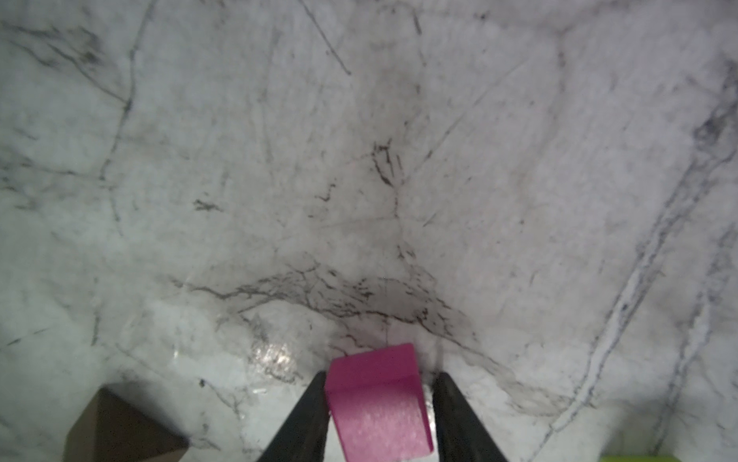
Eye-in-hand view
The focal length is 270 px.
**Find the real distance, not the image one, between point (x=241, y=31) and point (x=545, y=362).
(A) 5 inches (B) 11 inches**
A

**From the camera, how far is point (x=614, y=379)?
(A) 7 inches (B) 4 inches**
B

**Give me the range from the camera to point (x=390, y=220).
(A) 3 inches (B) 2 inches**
A

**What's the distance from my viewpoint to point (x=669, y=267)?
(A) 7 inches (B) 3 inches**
B

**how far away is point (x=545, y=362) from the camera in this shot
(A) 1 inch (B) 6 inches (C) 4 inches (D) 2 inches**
C

